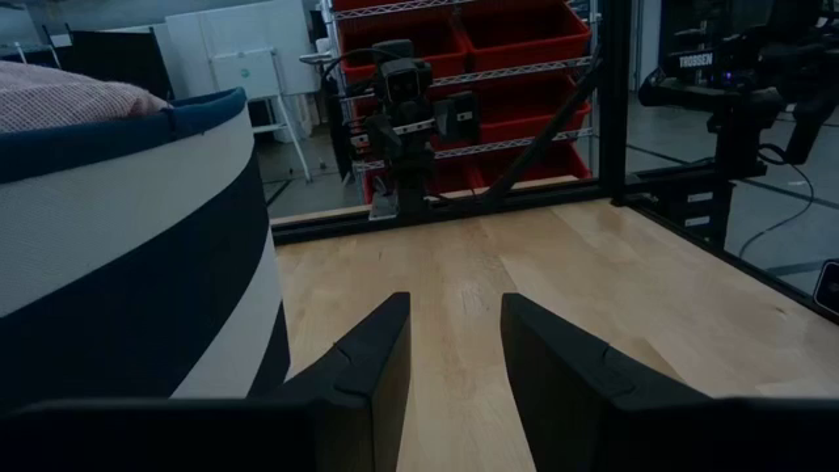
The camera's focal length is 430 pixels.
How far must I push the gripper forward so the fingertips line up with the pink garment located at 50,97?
0.020 metres
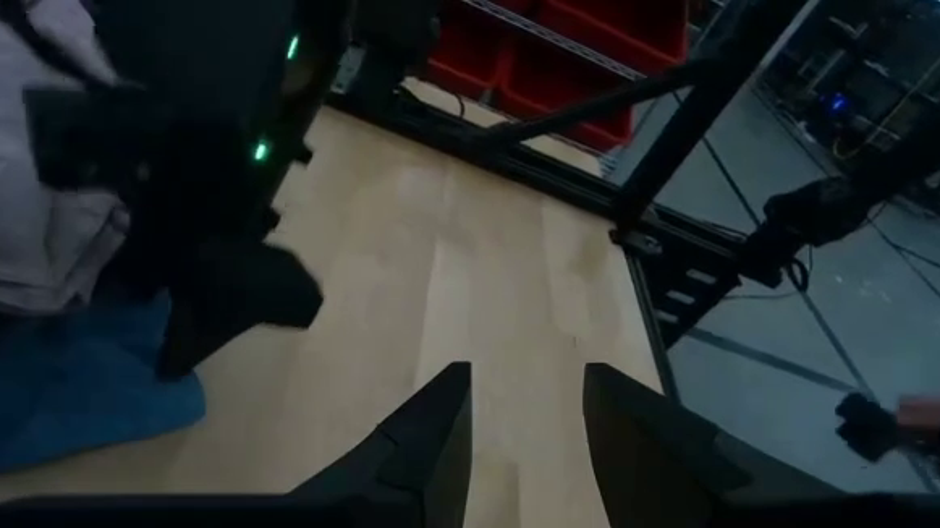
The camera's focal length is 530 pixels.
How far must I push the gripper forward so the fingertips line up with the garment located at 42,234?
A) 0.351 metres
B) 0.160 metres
B
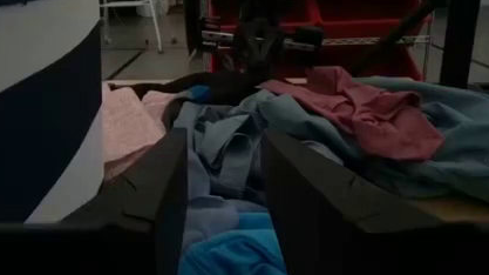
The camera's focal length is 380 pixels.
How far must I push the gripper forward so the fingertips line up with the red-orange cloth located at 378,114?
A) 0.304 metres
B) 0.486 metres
A
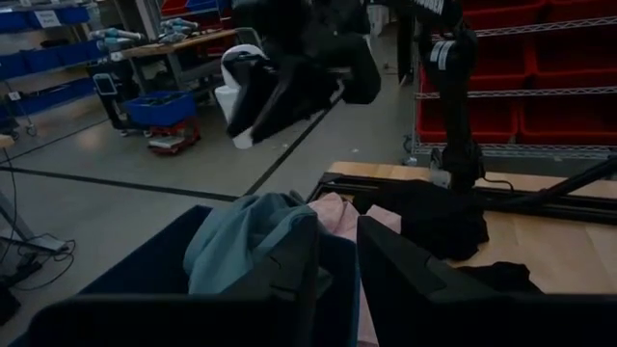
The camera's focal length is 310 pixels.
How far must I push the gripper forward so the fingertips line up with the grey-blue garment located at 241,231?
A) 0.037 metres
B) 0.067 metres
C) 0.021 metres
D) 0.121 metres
D
